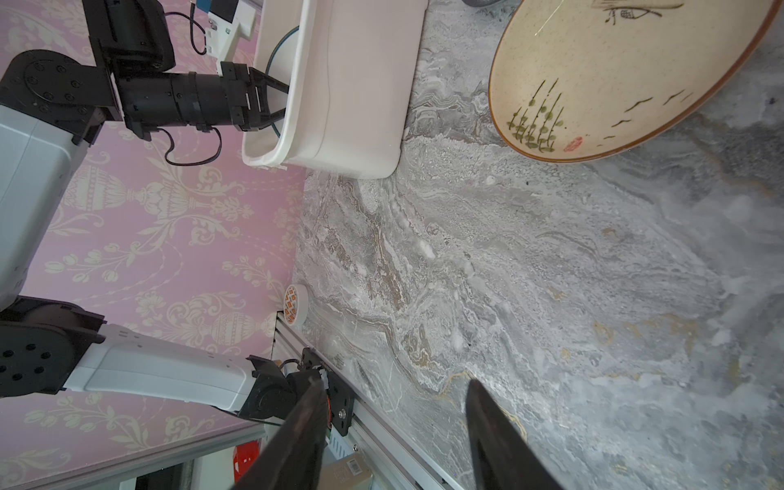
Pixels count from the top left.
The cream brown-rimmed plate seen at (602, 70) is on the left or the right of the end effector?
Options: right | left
right
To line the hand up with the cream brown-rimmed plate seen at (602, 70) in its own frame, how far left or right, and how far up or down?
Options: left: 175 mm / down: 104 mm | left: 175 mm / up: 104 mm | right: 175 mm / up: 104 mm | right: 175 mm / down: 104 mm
right: 175 mm / up: 104 mm
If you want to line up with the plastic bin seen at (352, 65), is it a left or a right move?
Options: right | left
left
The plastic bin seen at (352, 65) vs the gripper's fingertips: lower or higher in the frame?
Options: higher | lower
higher
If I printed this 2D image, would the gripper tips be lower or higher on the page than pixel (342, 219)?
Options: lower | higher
lower
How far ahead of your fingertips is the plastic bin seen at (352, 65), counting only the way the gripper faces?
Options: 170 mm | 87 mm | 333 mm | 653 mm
333 mm
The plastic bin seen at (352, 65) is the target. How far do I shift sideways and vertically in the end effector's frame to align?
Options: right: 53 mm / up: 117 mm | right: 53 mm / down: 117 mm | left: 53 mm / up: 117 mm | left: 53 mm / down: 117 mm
left: 53 mm / up: 117 mm
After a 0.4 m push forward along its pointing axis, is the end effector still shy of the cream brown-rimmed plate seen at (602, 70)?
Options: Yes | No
No
